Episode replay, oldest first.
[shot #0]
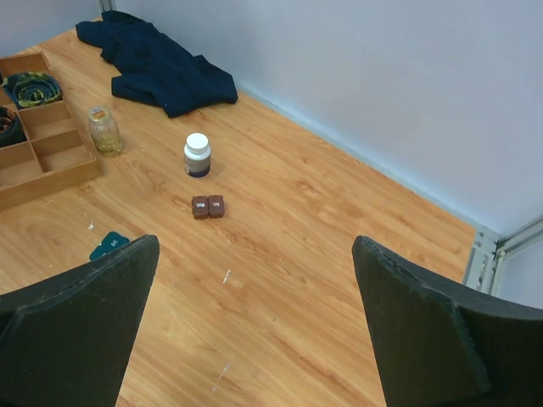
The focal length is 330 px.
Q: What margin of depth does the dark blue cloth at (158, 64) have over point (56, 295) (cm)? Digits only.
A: 69.3
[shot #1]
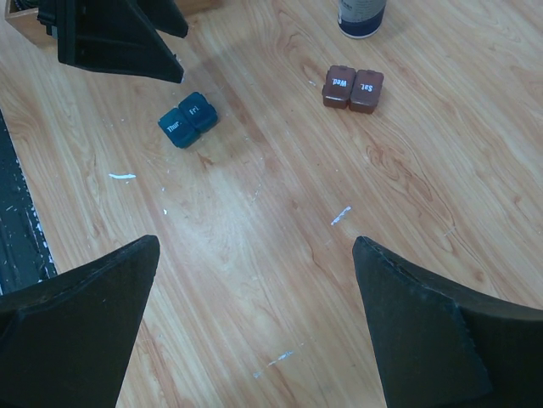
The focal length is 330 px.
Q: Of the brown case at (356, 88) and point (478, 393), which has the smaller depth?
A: point (478, 393)
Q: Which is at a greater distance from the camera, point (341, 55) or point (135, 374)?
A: point (341, 55)
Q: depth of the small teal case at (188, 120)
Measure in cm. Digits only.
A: 35.8
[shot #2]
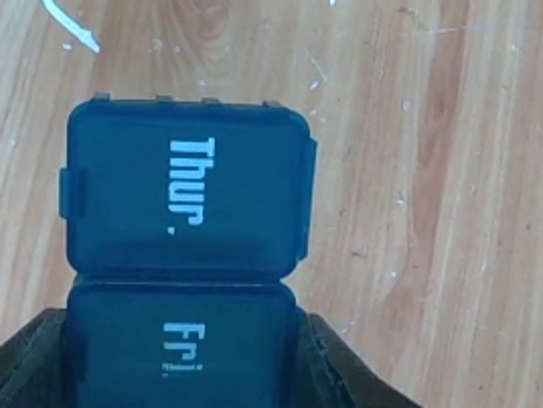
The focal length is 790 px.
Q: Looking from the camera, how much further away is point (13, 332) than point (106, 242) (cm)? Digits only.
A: 15.7
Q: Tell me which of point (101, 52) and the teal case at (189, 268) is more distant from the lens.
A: point (101, 52)
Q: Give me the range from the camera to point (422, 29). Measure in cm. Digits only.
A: 33.4
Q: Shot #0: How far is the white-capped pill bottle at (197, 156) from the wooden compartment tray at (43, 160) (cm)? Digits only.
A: 29.6
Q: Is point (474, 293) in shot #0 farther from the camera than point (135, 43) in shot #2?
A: No.
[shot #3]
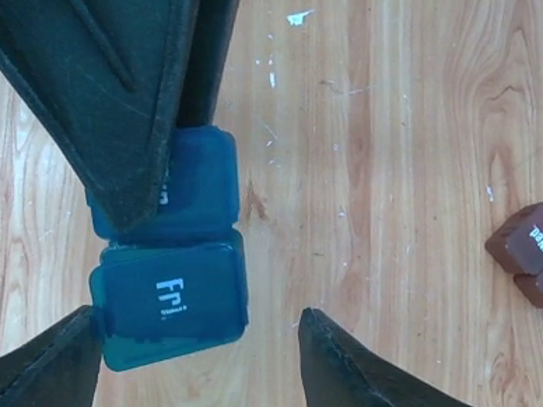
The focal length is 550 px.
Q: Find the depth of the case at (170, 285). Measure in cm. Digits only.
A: 14.2
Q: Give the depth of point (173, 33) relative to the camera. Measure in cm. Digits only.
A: 12.5
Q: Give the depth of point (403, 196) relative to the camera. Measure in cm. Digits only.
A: 33.7
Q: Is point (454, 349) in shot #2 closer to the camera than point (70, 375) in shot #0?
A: No.
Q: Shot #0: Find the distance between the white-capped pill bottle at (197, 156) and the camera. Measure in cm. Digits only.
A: 61.2
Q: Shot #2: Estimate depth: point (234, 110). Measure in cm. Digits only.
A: 12.7
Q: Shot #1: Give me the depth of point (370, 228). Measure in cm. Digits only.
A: 32.4
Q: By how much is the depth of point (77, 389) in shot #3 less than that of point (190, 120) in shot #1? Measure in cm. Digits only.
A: 24.0
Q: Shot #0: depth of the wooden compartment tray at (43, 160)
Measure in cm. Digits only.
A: 62.2
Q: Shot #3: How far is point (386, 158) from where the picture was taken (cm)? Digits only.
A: 33.8
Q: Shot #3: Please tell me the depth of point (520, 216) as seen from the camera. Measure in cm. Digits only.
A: 33.7
